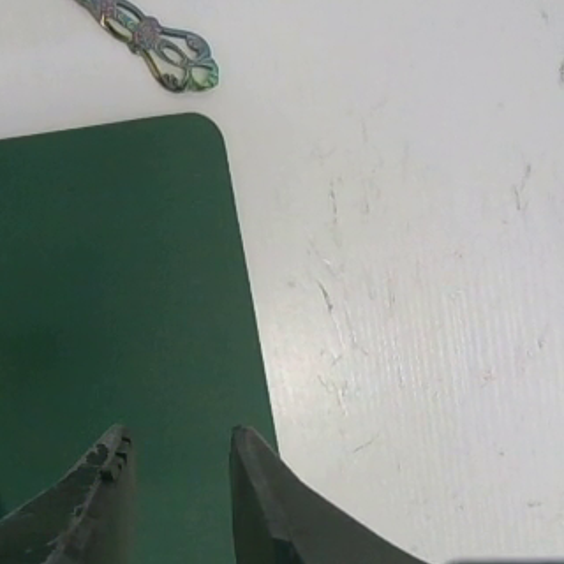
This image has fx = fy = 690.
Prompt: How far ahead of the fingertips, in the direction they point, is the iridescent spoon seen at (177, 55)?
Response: 7.7 in

